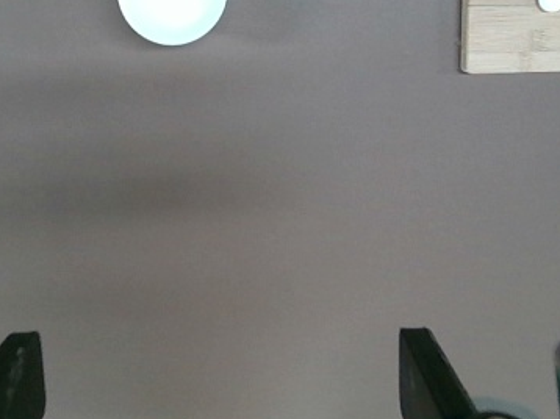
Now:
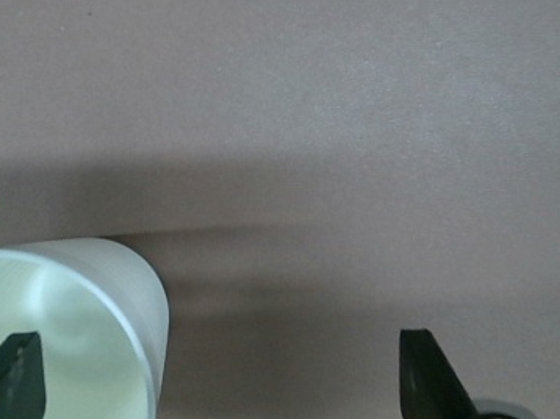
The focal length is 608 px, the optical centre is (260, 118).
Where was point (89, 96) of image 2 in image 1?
out of view
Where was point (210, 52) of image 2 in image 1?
out of view
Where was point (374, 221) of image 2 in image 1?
out of view
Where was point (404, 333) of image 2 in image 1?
on the gripper
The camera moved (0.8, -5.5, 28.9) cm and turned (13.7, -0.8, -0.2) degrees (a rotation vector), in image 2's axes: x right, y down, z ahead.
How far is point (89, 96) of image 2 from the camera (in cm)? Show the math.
Same point in image 1: out of view, so can't triangulate
Estimated depth ≈ 22.3 cm
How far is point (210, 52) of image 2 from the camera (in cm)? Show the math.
Same point in image 1: out of view, so can't triangulate
Estimated depth ≈ 22.3 cm
